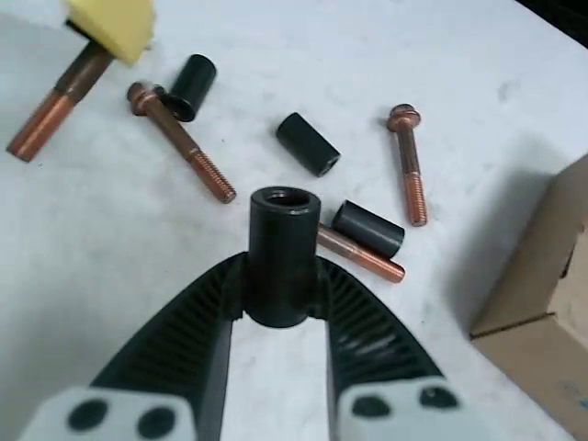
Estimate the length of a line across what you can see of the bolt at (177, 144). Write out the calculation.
Actual size: about 7.3 cm
Edges: (134, 83), (217, 199)
Apparent size = sqrt((217 - 134)^2 + (199 - 83)^2) = 143 px
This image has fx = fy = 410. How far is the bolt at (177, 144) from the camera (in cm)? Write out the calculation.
Depth = focal length * actual size / apparent size = 410 * 7.3 / 143 = 20.9 cm
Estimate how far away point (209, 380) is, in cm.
8.6
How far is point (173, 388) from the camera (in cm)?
8.2
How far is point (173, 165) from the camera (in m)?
0.206
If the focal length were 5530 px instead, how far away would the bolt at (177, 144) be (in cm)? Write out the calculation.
Depth = focal length * actual size / apparent size = 5530 * 7.3 / 143 = 282.3 cm
